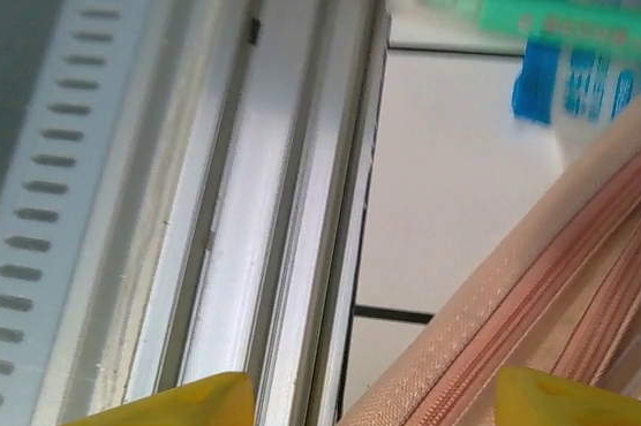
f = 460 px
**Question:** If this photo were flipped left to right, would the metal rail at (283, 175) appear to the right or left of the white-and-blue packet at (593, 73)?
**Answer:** right

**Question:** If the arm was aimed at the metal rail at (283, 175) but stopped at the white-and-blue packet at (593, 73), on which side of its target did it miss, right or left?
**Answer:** right

